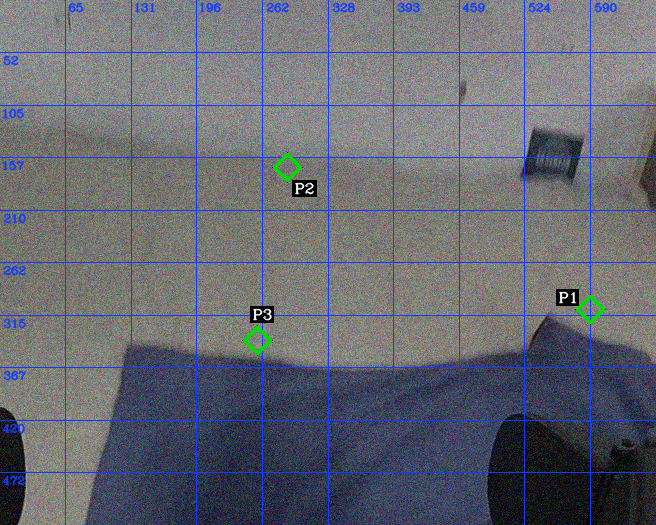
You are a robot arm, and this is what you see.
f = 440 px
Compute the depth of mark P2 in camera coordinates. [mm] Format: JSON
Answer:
{"answer_mm": 928}
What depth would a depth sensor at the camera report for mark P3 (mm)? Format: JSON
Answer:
{"answer_mm": 477}
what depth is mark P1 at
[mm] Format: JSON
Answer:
{"answer_mm": 620}
